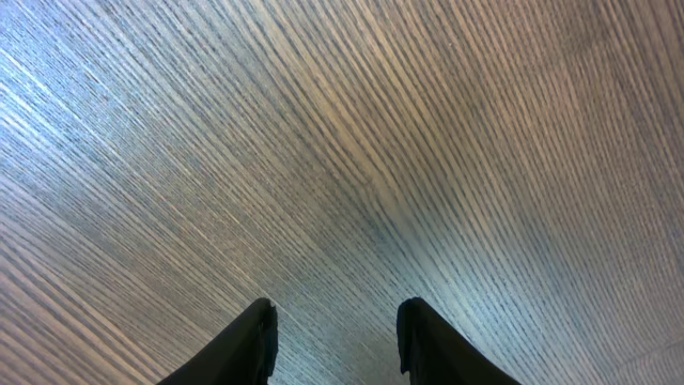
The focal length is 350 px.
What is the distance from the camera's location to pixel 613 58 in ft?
0.40

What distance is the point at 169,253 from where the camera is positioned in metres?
0.14

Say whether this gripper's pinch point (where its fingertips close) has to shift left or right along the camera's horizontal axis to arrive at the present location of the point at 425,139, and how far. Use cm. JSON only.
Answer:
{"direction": "right", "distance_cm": 3.1}

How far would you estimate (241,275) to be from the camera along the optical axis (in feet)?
0.47

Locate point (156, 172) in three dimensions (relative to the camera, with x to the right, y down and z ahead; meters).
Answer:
(-0.068, -0.008, 0.126)

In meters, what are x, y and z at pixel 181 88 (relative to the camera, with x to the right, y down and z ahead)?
(-0.054, -0.035, 0.115)

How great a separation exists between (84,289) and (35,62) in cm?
8.8

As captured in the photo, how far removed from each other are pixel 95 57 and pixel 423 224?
12.9 cm

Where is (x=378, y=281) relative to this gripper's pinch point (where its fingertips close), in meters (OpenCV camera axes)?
(0.016, 0.004, 0.055)

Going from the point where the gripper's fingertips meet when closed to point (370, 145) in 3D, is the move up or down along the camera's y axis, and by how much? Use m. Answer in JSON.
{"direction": "up", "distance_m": 0.051}

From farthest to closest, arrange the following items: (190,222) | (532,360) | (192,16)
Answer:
(532,360), (190,222), (192,16)

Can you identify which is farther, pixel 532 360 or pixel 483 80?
pixel 532 360

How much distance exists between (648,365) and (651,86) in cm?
15.0

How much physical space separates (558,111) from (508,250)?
60mm

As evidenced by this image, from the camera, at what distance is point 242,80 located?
4.56 inches

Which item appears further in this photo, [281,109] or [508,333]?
[508,333]

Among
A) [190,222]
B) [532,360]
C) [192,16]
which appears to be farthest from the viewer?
[532,360]

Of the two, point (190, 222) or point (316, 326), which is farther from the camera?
point (316, 326)

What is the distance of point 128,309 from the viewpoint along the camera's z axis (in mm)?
147

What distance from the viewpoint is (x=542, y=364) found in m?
0.18

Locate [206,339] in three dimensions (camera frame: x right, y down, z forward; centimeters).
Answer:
(-6.2, 6.6, 15.6)

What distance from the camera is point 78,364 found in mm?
157

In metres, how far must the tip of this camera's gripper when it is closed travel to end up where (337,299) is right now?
0.06

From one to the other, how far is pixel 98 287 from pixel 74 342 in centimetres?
3.4

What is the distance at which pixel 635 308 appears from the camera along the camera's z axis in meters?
0.17

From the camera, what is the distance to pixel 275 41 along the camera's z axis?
112mm

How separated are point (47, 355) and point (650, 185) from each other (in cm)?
27.0
